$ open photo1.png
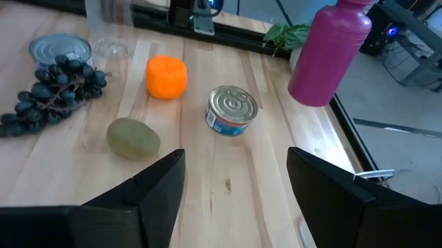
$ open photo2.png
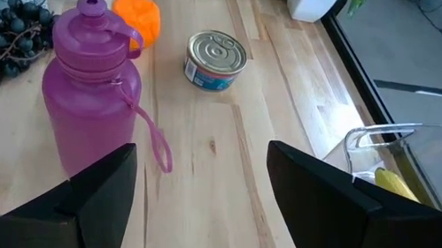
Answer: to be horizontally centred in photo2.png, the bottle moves right.
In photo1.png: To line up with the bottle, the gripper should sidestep right.
